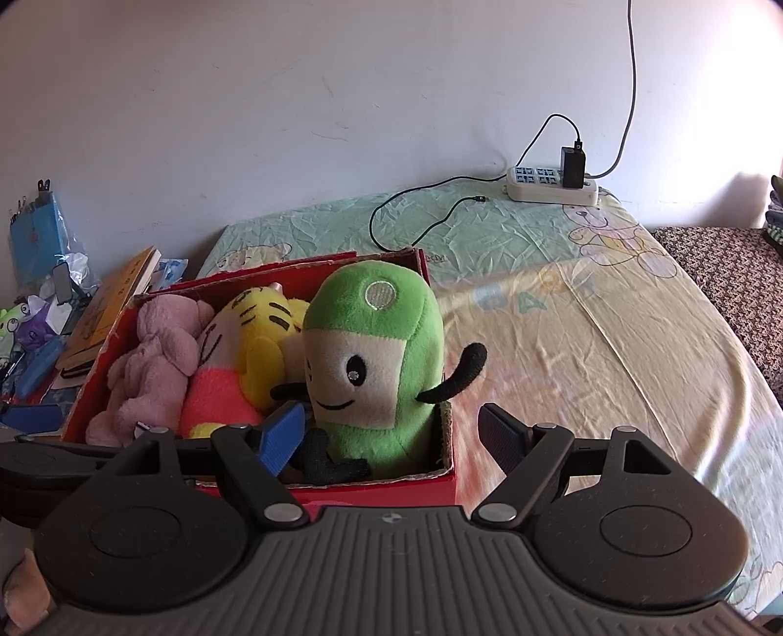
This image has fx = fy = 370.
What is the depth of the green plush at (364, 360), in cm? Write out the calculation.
Real size: about 7.4 cm
Edge pixels: (303, 329), (441, 400)
Size in the image = sqrt((441 - 303)^2 + (400 - 329)^2) = 155 px
Distance from the camera = focal length * real size / size in the image = 370 * 7.4 / 155 = 17.7 cm
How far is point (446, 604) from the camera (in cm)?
3.7
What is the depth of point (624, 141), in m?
0.573
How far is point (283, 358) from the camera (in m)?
0.225
